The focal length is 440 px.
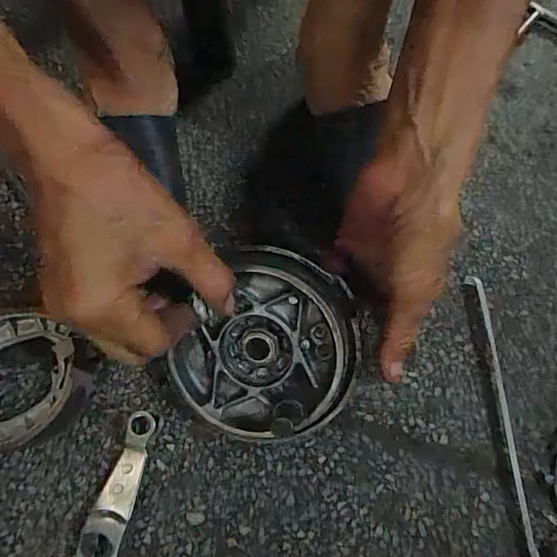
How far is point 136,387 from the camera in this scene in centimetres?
32.4

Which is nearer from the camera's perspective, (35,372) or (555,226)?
(35,372)

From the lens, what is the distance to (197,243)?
0.739 ft

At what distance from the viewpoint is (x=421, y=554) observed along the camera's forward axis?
0.270 metres

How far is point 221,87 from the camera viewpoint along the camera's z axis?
17.79 inches

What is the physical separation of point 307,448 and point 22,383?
21.5 centimetres

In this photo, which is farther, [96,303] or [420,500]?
[420,500]

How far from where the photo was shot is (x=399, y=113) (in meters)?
0.237

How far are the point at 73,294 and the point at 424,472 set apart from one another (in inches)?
9.85

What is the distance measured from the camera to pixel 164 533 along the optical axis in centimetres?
28.2

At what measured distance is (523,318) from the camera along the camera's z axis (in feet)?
1.113

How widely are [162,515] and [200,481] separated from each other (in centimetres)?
3.2

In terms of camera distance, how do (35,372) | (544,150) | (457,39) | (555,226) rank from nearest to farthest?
(457,39) → (35,372) → (555,226) → (544,150)

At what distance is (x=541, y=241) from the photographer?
0.368 m

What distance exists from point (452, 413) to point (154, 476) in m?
0.218

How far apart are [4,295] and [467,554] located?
0.394 m

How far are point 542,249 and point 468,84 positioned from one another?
20.4 centimetres

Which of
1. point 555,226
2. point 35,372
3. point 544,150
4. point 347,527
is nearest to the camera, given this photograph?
point 347,527

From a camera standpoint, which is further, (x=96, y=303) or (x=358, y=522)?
(x=358, y=522)

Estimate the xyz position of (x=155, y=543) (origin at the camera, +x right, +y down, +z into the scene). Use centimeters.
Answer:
(-8.1, 17.6, 27.9)

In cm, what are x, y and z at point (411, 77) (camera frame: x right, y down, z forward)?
(6.9, -10.2, 23.2)

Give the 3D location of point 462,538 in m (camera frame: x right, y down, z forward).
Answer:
(0.125, 0.177, 0.273)

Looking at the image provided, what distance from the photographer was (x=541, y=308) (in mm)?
344
